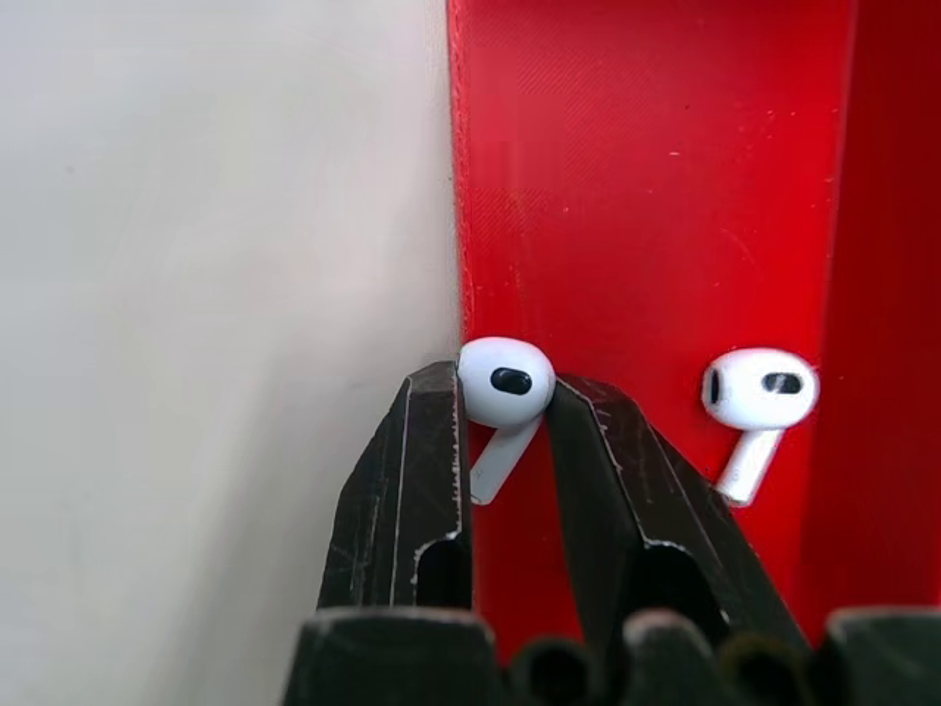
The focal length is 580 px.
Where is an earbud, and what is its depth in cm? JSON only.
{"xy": [759, 390], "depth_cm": 10.3}
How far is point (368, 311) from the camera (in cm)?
10.5
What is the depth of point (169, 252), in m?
0.100
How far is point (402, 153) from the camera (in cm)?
10.1
